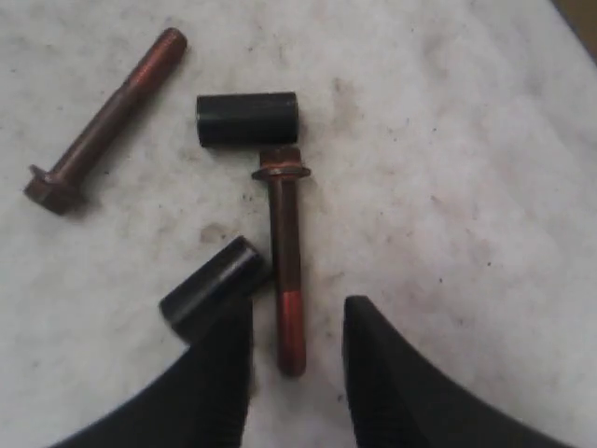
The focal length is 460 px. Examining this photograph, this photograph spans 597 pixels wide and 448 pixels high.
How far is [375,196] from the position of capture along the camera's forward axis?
0.166 metres

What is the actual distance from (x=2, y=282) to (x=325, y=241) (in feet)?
0.358

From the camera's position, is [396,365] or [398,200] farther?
[398,200]

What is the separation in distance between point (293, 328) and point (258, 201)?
4.6cm

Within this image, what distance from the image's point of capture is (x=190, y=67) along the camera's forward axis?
168 millimetres

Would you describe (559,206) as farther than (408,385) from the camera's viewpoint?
Yes

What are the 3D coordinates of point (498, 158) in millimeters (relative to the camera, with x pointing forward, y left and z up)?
(172, -75, 17)

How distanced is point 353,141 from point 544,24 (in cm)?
9.0

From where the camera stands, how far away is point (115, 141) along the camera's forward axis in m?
0.162

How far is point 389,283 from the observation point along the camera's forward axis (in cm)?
16.3

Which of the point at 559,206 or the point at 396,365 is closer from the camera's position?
the point at 396,365

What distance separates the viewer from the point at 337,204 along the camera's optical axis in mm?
165

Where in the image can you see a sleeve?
(246, 118)

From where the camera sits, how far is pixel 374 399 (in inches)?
3.43

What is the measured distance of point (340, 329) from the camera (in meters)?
0.159

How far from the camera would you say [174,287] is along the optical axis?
15.7cm

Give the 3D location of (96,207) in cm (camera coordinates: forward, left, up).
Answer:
(15.9, 7.0, -0.2)

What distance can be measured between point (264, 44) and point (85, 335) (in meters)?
0.120
